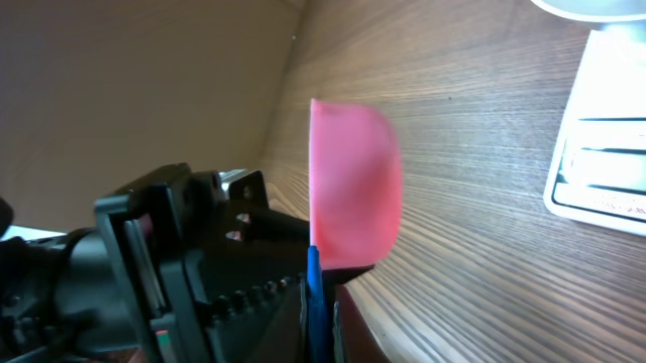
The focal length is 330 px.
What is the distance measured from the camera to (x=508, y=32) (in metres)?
0.290

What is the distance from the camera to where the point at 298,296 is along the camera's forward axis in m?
0.082

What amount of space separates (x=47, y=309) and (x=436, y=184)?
30.0 cm

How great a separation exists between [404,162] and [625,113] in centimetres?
20.3

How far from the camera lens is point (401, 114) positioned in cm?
39.5

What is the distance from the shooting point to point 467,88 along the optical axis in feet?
1.032

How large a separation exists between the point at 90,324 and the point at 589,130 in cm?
28.1

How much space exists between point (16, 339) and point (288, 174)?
1.766 ft

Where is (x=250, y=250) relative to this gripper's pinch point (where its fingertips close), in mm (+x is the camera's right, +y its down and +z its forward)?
(-27, -7, 36)

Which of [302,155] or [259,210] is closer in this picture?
[259,210]

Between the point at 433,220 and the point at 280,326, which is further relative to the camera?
the point at 433,220

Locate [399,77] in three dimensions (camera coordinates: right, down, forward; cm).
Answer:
(10.1, -13.2, 41.4)

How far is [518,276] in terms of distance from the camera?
235 millimetres

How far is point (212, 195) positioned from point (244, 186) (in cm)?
6.3

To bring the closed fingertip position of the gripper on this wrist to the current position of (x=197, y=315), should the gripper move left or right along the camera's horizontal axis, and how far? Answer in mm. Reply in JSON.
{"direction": "left", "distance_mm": 47}

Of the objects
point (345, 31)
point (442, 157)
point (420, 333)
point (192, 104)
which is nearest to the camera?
point (420, 333)

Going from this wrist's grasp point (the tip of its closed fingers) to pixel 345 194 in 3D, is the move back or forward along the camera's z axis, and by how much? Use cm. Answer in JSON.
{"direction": "forward", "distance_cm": 2.5}

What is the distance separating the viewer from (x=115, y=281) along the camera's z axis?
0.133 metres

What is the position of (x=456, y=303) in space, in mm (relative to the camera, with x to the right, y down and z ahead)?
(115, 103, 273)

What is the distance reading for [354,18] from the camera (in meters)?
0.565

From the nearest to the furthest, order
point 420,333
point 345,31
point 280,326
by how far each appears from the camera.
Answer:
1. point 280,326
2. point 420,333
3. point 345,31

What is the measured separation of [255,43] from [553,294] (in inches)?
30.77

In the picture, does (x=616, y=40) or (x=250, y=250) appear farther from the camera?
(x=616, y=40)

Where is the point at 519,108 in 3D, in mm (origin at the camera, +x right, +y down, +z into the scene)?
(163, -59, 264)

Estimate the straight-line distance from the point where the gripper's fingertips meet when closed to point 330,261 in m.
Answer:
0.033

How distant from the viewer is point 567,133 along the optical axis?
0.680 ft

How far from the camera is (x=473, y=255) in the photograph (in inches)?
10.59
